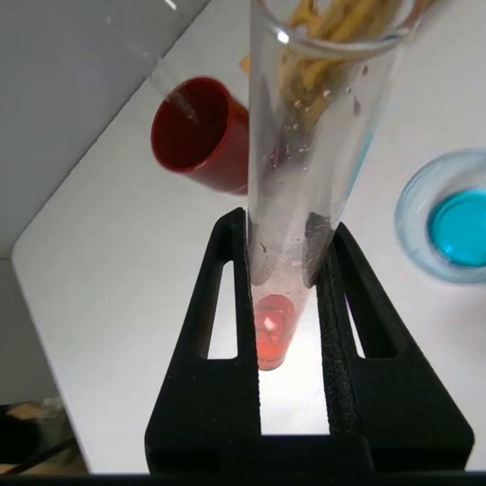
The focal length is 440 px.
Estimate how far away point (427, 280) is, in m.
0.32
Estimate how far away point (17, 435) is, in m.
1.40
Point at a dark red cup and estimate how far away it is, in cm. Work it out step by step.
Pixel: (190, 149)
Edges: (198, 181), (202, 77)
Span in the image = √((202 − 198)² + (181 − 77)²) = 104 px
True span ≈ 8.8 cm
Distance = focal length × true span / span in the image = 440 × 8.8 / 104 = 37.2 cm
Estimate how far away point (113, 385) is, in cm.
46.4
